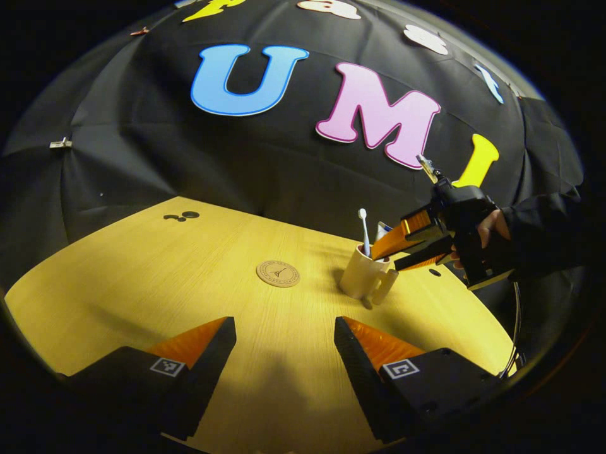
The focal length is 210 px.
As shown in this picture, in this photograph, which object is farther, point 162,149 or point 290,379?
point 162,149

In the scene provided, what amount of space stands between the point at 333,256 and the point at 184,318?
0.388 metres

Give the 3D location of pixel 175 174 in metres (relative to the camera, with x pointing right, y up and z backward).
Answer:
(-0.419, 0.204, -0.554)

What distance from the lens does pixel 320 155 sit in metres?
0.535

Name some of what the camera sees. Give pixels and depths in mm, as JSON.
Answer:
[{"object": "coaster", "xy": [278, 274], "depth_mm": 369}]

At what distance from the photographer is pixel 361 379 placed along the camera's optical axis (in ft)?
0.241

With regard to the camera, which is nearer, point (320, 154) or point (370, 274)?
point (370, 274)

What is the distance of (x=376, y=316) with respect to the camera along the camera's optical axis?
0.322m

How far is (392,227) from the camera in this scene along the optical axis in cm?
64.2

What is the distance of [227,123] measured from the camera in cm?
47.2

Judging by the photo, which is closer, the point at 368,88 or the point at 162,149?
the point at 368,88

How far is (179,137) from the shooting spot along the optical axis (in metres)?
0.480

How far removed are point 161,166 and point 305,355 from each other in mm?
701

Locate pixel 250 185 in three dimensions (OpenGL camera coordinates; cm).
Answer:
(-15.9, 14.4, -59.0)

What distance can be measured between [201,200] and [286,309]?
523mm

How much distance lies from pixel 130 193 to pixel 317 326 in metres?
0.728

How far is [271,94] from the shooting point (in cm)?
42.9

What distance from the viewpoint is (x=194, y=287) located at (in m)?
0.269
